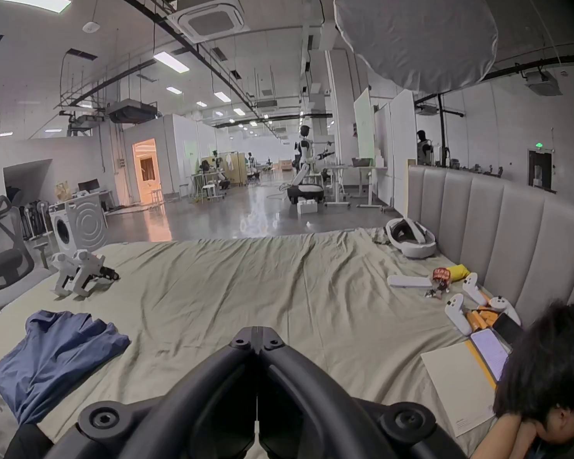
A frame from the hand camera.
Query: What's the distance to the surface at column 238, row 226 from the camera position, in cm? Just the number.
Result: 335
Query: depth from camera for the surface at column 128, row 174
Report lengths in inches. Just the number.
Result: 250
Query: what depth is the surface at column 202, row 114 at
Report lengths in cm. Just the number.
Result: 706
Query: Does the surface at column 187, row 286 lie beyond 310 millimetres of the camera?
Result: yes
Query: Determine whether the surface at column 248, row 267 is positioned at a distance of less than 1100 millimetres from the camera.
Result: yes
